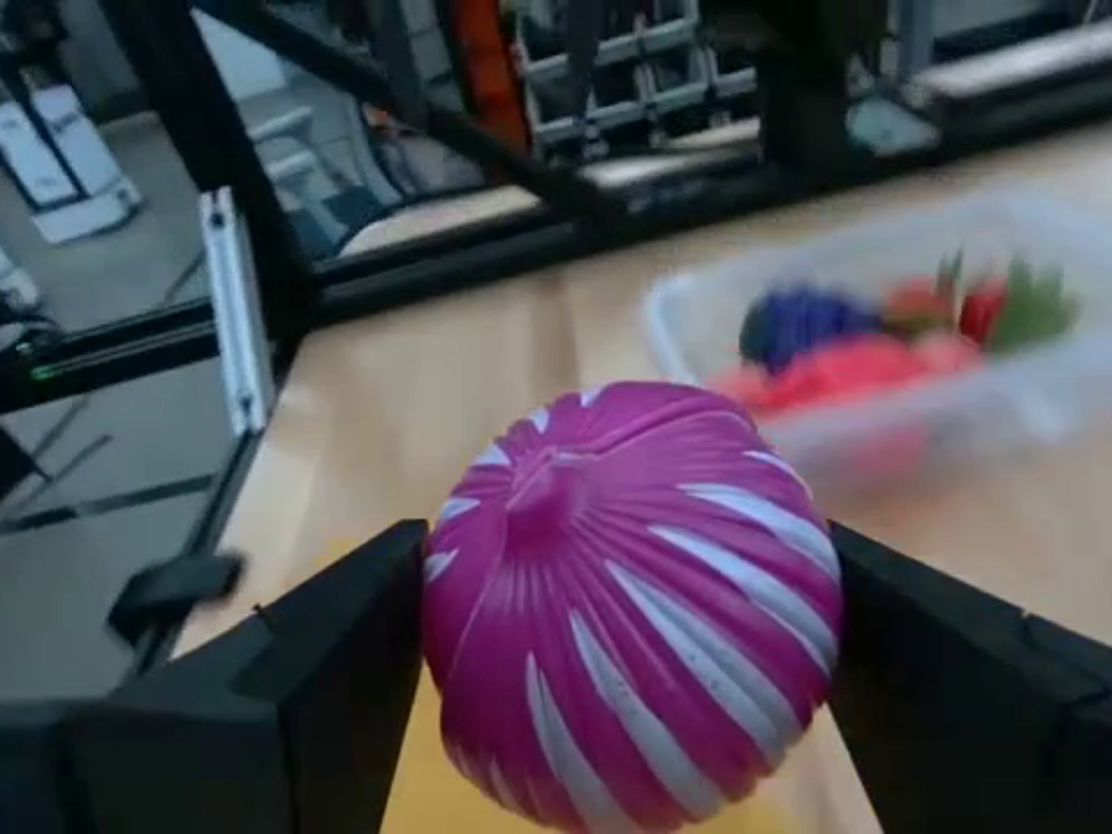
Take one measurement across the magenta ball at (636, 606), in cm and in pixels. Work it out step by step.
Physical size ≈ 4.8 cm
Opposite edges: (425, 606), (842, 606)
Size in pixels = 842 − 425 = 417 px
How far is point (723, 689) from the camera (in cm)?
7.5
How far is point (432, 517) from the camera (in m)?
0.331
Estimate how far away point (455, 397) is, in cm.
40.5
